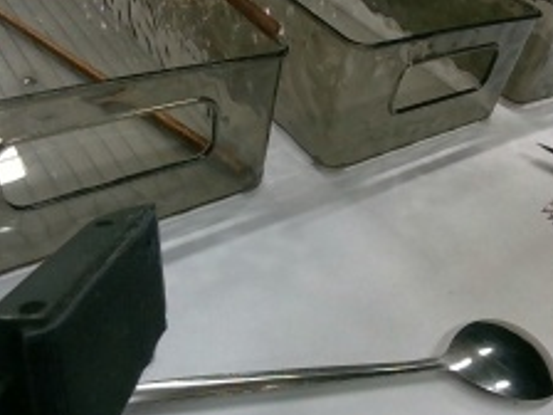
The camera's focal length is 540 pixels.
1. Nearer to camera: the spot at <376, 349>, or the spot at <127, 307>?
The spot at <127, 307>
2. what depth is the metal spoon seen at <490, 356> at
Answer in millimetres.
211 mm
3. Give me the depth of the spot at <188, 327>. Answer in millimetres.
210 mm
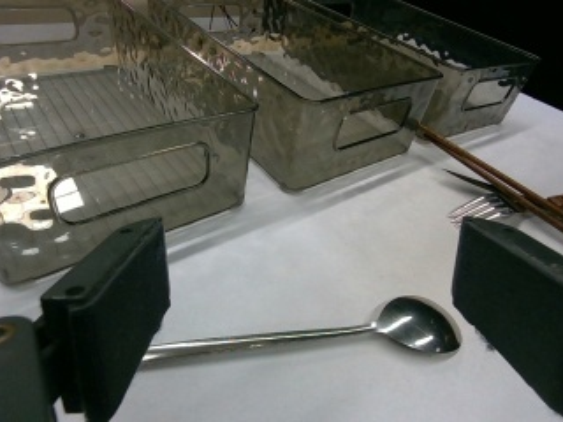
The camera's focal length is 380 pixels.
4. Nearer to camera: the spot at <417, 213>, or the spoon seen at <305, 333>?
The spoon seen at <305, 333>
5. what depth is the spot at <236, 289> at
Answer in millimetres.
218 mm
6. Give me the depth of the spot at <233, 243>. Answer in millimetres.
244 mm
